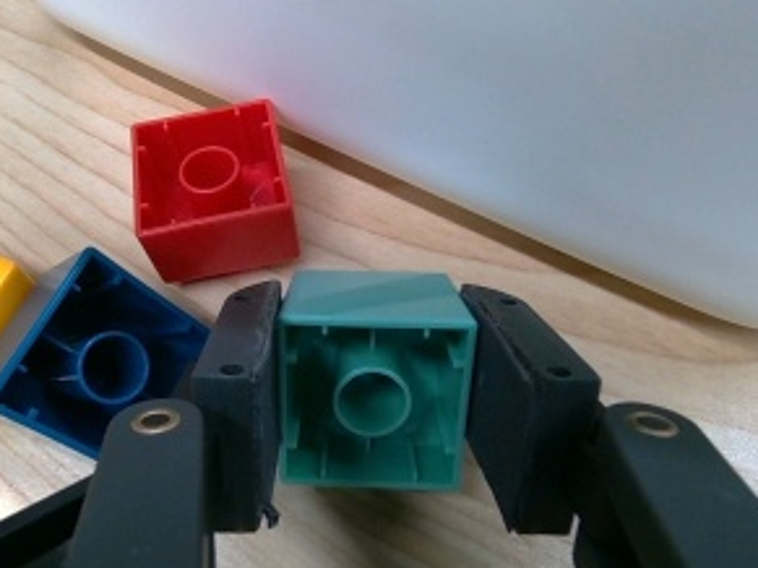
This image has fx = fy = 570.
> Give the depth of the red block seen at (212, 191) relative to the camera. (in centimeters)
Maybe 11.6 cm.
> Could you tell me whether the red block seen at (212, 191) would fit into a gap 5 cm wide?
Yes.
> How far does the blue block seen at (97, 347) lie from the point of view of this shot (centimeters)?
Somewhere near 10.3 cm.
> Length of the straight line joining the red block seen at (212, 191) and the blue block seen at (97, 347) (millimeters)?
It's about 38 mm.
